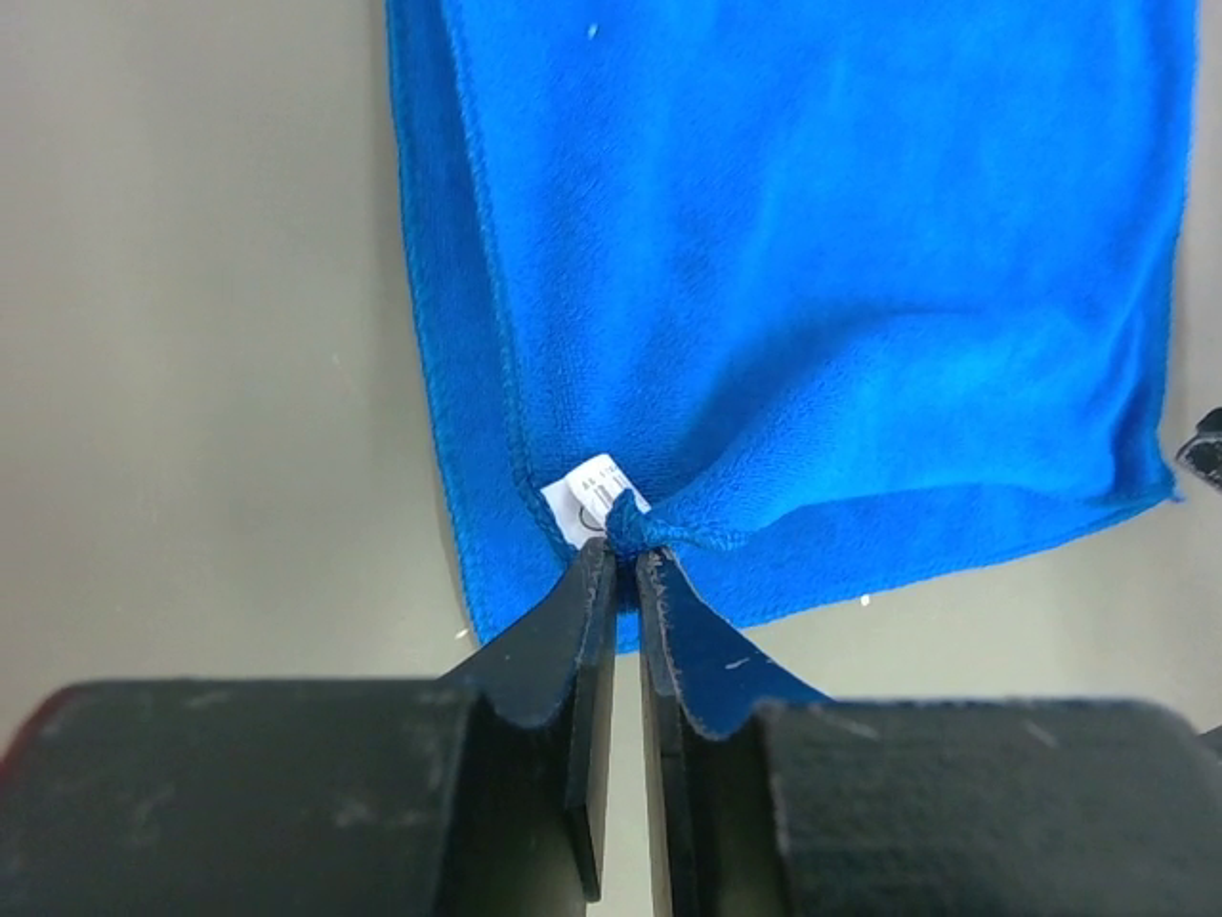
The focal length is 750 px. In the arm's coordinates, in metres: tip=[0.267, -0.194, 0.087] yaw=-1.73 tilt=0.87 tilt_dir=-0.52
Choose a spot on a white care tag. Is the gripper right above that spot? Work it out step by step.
White care tag: at (583, 495)
Where the gripper would land: (576, 530)
Error right in the picture ≈ 0.002 m
Error up in the picture ≈ 0.008 m
Picture right, in the arm's axes = (cos(yaw), sin(yaw)) = (cos(-1.73), sin(-1.73)) = (-0.159, -0.987)
Picture up, in the arm's axes = (-sin(yaw), cos(yaw)) = (0.987, -0.159)
Move = error right · picture right + error up · picture up = 0.002 · (-0.159, -0.987) + 0.008 · (0.987, -0.159) = (0.008, -0.003) m
Target = tip + move = (0.267, -0.194) + (0.008, -0.003) = (0.275, -0.197) m
Length of the move = √(0.008² + (-0.003)²) = 0.009 m
Lined up (within 0.02 m)? 0.009 < 0.02, so yes
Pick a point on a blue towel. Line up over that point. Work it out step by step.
Blue towel: at (821, 262)
Where the gripper would land: (576, 530)
Error right in the picture ≈ 0.086 m
Error up in the picture ≈ 0.072 m
Picture right, in the arm's axes = (cos(yaw), sin(yaw)) = (cos(-1.73), sin(-1.73)) = (-0.159, -0.987)
Picture up, in the arm's axes = (-sin(yaw), cos(yaw)) = (0.987, -0.159)
Move = error right · picture right + error up · picture up = 0.086 · (-0.159, -0.987) + 0.072 · (0.987, -0.159) = (0.057, -0.096) m
Target = tip + move = (0.267, -0.194) + (0.057, -0.096) = (0.324, -0.290) m
Length of the move = √(0.057² + (-0.096)²) = 0.112 m
Lined up already (within 0.02 m)? 0.112 ≥ 0.02, so no
